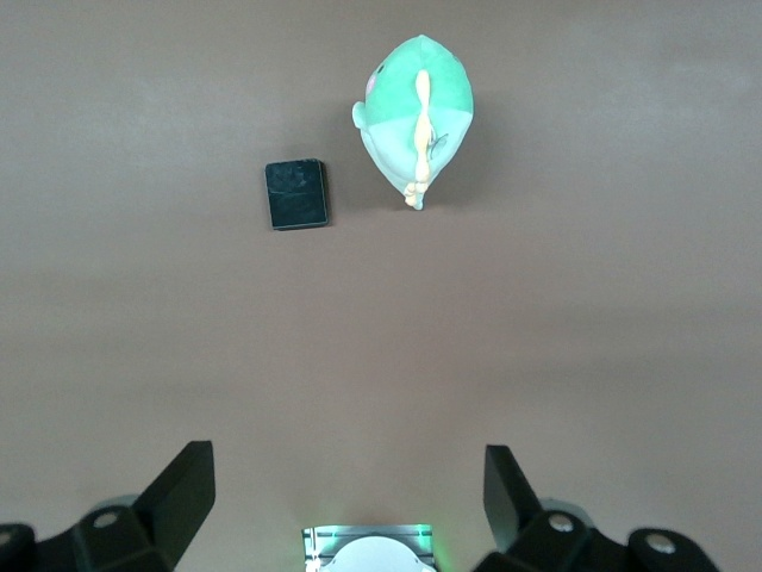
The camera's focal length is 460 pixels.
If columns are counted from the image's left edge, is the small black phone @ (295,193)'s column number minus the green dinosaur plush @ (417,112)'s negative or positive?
negative
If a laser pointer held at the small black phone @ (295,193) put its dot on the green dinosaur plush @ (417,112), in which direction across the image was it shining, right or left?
right
